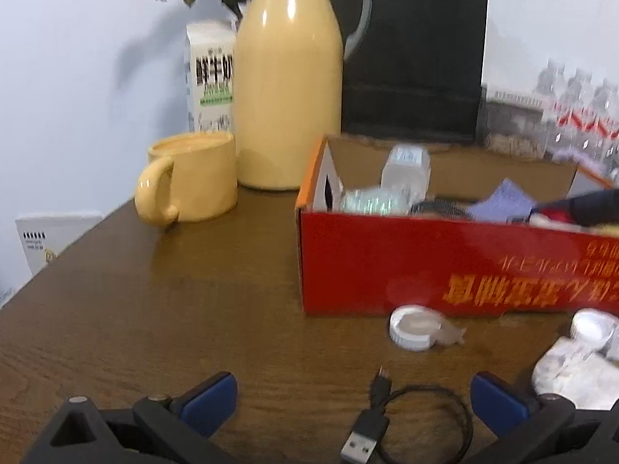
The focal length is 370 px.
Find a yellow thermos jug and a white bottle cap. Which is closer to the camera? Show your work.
Yellow thermos jug: pixel (287, 88), depth ≈ 36.4 cm
White bottle cap: pixel (413, 327), depth ≈ 20.9 cm
Comparison: 20.9 < 36.4
Answer: white bottle cap
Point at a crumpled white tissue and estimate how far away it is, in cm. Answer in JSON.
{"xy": [583, 378], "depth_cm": 15.4}
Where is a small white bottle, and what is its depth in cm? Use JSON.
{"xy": [618, 339], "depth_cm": 17.9}
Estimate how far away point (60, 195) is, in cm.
72.2
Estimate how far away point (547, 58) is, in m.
0.512
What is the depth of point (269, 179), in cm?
41.4
